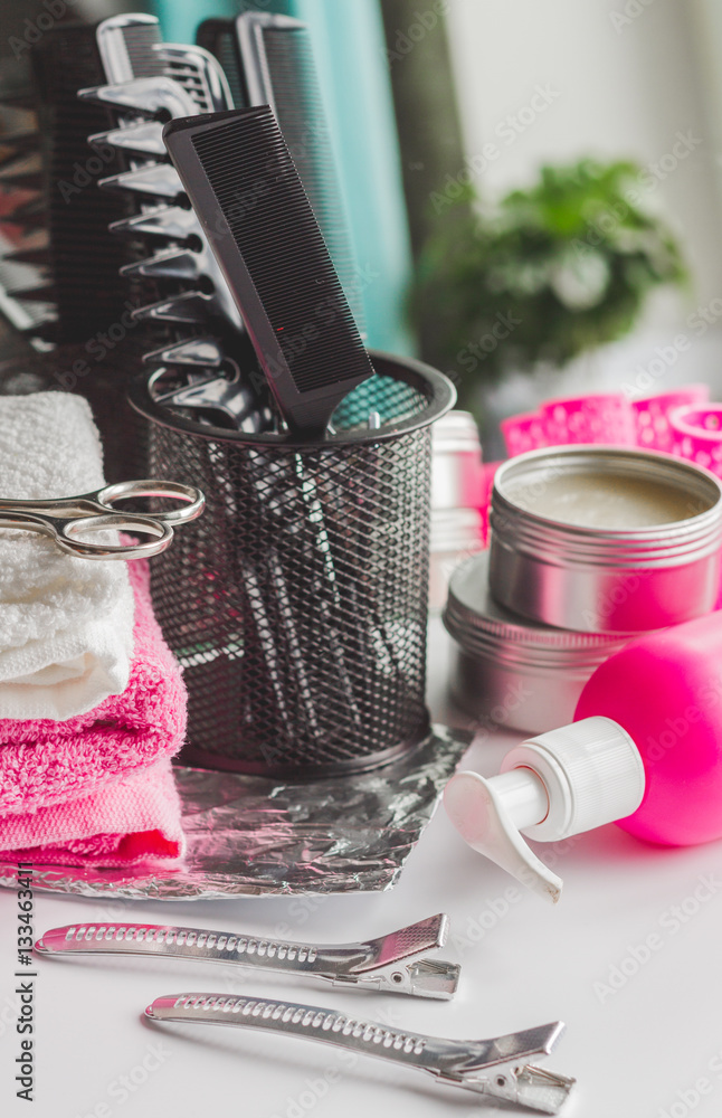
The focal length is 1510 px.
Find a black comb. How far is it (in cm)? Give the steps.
Position in the image: (273, 259)
Edge pixels: (212, 114), (326, 425)
Span in the image = √((326 - 212)² + (425 - 114)²) = 331 px
Actual span ≈ 8.7 cm
Distance = focal length · actual span / span in the image = 1510 · 8.7 / 331 = 39.7 cm
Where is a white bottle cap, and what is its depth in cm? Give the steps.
Position in the image: (549, 795)
Edge pixels: (466, 840), (636, 748)
Span in the image = √((636 - 466)² + (840 - 748)²) = 193 px
Actual span ≈ 5.1 cm
Distance = focal length · actual span / span in the image = 1510 · 5.1 / 193 = 39.9 cm
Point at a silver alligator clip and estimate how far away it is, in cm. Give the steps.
Position in the image: (279, 957)
Edge pixels: (38, 940), (457, 967)
Span in the image = √((457 - 38)² + (967 - 940)²) = 420 px
Actual span ≈ 10.8 cm
Distance = focal length · actual span / span in the image = 1510 · 10.8 / 420 = 38.8 cm
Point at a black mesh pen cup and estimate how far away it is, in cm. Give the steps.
Position in the image: (302, 581)
Edge pixels: (278, 773), (372, 353)
Span in the image = √((372 - 278)² + (773 - 353)²) = 430 px
Actual span ≈ 12.7 cm
Distance = focal length · actual span / span in the image = 1510 · 12.7 / 430 = 44.6 cm
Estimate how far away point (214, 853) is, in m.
0.43
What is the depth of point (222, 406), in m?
0.44
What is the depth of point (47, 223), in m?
0.49
